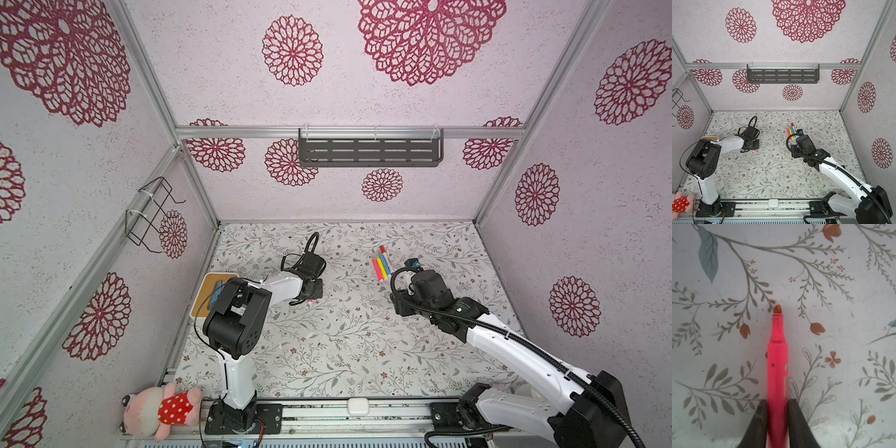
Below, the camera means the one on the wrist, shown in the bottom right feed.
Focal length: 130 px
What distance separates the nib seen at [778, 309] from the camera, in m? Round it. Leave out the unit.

0.10

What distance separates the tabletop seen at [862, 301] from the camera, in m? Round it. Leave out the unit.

0.10

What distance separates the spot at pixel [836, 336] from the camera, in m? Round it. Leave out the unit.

0.10

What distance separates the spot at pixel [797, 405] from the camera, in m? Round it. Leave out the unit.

0.08

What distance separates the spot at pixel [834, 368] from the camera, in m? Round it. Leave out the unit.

0.10

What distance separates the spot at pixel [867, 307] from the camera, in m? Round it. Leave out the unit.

0.10

